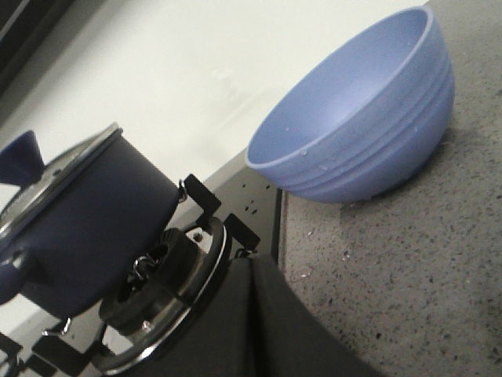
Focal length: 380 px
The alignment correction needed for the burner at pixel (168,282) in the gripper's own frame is 2.8 inches to the left and 4.9 inches down.
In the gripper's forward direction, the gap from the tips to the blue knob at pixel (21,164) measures 8.3 inches.
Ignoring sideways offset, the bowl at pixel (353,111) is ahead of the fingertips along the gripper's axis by 3.5 inches.
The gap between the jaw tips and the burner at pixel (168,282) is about 9.0 inches.
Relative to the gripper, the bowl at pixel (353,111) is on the right.
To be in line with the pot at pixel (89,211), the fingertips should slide 4.7 inches to the left.
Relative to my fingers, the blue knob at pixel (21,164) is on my left.
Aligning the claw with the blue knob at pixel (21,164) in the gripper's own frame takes 7.5 inches to the left and 1.2 inches down.
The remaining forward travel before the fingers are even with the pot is 6.3 inches.
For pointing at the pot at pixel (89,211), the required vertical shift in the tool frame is down.
